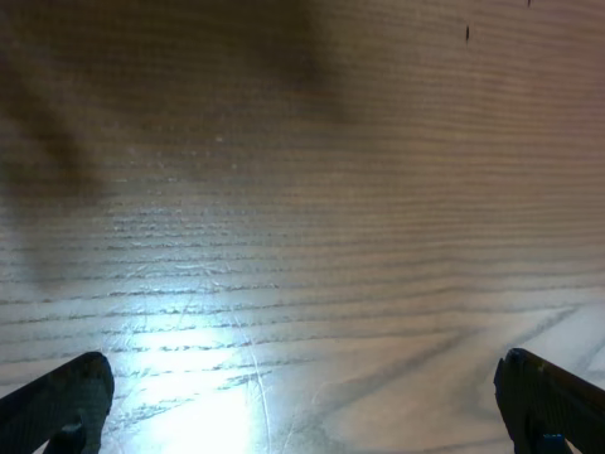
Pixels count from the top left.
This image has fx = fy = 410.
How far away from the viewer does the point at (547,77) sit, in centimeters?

19.7

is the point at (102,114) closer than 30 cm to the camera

yes

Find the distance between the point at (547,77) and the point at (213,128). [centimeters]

16.3

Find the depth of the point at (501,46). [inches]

7.2

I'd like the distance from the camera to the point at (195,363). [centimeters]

16.3

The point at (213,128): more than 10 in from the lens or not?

no

